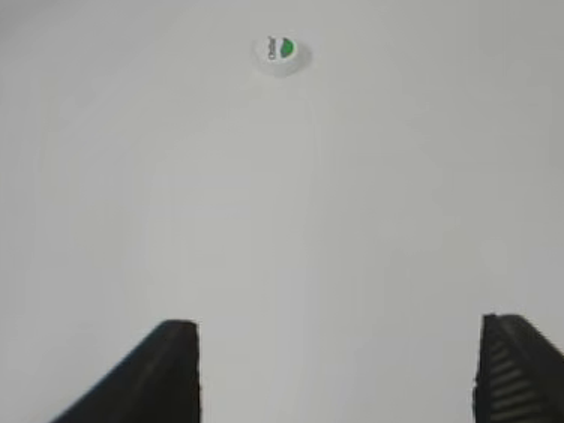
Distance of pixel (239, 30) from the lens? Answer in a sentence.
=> I'd estimate 0.536 m.
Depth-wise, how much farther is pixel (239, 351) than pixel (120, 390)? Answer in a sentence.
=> Pixel (239, 351) is farther by 0.286 m.
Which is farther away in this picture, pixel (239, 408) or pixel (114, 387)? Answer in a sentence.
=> It would be pixel (239, 408).
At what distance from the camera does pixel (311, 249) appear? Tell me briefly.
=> 0.419 m.
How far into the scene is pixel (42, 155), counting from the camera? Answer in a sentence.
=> The camera is 0.461 m from pixel (42, 155).
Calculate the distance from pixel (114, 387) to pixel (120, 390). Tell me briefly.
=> approx 0.001 m
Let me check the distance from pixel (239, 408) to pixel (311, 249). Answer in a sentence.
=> They're about 0.101 m apart.
